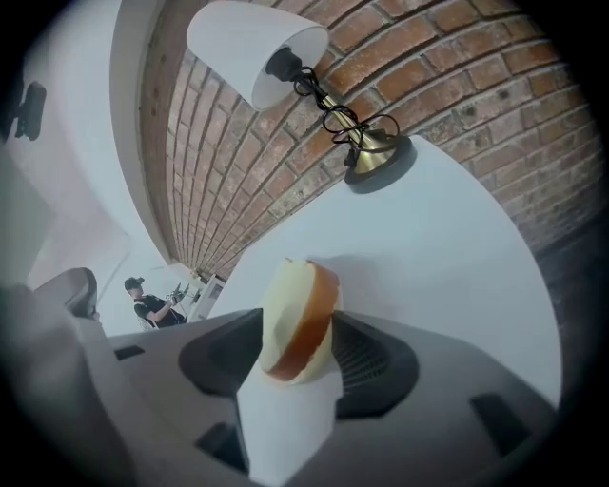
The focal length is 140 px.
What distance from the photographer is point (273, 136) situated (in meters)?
0.283

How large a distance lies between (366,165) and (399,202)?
0.272 ft

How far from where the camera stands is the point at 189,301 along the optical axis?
1310 mm

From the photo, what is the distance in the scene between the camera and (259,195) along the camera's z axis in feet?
1.419

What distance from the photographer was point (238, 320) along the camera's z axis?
71 mm

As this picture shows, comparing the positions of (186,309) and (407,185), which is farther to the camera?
(186,309)

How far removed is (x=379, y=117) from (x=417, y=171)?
0.148 meters

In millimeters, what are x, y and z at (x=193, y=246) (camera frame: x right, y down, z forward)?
(-876, 33, 1004)

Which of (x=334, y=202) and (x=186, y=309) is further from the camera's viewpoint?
(x=186, y=309)

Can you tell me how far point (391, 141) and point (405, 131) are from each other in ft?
0.272

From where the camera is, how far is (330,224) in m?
0.241

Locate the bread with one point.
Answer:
(297,320)

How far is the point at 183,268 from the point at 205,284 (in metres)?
0.888

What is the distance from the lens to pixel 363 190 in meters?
0.206

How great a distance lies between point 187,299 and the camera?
51.95 inches

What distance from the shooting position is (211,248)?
889 millimetres

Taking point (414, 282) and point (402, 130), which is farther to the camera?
point (402, 130)

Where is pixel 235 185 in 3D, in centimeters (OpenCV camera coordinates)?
(-21.7, -18.4, 42.6)
